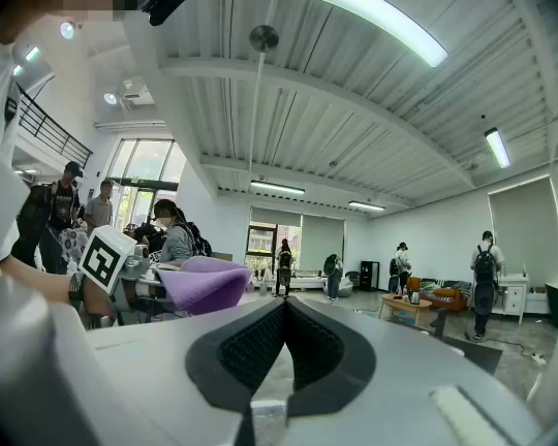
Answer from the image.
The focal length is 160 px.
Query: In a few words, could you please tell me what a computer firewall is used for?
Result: Blocking unwanted network traffic
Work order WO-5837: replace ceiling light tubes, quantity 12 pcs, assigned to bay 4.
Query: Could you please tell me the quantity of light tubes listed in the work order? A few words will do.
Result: 12 pcs
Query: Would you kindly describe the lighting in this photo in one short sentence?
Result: The room is brightly lit by daylight from the windows and by long ceiling lights.
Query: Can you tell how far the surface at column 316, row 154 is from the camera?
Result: Around 2.54 m
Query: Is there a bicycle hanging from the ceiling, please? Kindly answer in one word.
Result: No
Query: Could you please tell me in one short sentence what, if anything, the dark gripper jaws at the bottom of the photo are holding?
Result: The gripper jaws don't appear to be holding anything.
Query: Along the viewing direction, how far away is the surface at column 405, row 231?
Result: Around 3.92 m
